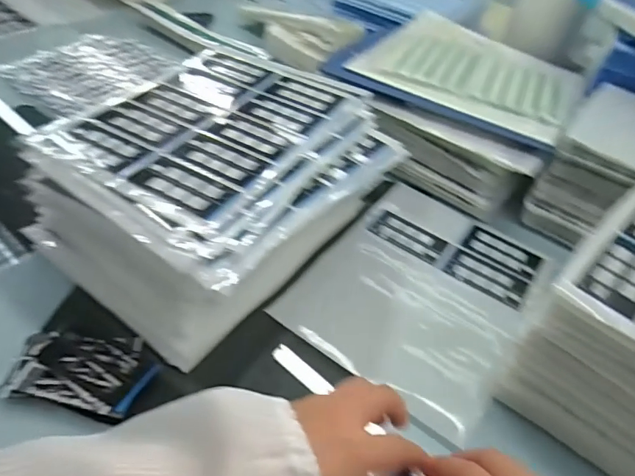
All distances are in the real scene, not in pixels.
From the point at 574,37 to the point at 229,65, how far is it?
0.57m

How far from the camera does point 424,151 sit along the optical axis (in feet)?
1.91

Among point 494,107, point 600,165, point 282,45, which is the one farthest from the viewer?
point 282,45

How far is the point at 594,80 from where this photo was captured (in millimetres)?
650

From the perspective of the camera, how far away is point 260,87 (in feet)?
1.73

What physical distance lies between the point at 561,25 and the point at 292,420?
2.479 feet

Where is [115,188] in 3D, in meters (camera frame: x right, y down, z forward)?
(-0.165, -0.040, 0.379)

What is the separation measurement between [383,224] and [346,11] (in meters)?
0.48

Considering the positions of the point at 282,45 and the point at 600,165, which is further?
the point at 282,45

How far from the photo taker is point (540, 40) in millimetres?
776

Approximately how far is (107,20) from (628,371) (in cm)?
95.1

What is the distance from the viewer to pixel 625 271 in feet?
1.20

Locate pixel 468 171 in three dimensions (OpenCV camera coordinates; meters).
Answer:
(0.180, -0.080, 0.556)

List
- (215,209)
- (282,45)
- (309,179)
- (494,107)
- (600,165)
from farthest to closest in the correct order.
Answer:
(282,45)
(494,107)
(600,165)
(309,179)
(215,209)

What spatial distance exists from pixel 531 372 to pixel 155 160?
36.9cm

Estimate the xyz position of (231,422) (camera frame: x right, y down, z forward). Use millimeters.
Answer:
(-47, 101, 255)

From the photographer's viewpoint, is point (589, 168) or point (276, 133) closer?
point (276, 133)

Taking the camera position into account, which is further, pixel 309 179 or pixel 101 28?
pixel 101 28

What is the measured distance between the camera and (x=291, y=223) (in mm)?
398

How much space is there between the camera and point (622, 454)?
351 mm

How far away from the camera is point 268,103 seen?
1.661 ft

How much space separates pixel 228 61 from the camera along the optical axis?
56.0 cm

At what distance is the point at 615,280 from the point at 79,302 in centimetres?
45.1
